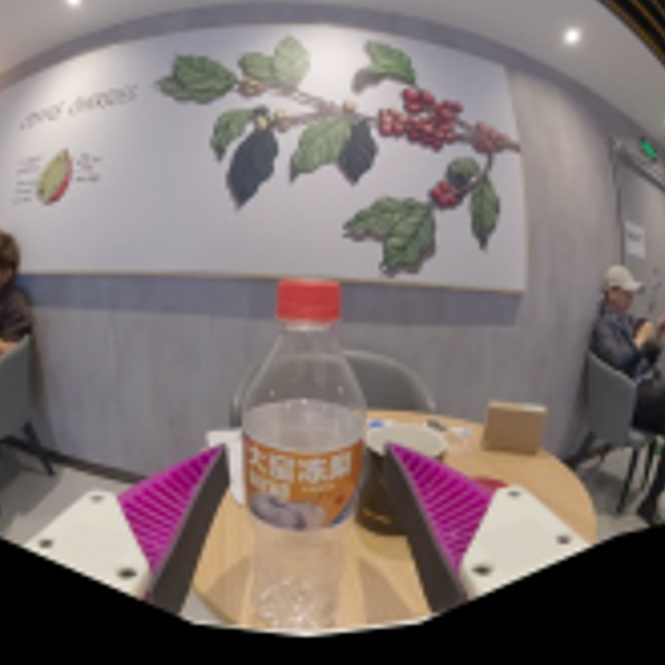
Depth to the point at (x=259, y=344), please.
139.7 centimeters.

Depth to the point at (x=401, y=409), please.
114.4 centimeters.

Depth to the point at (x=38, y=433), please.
134.0 centimeters.

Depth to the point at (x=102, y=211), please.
120.1 centimeters.

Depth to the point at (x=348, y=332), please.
142.0 centimeters.

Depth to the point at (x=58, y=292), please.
125.8 centimeters.

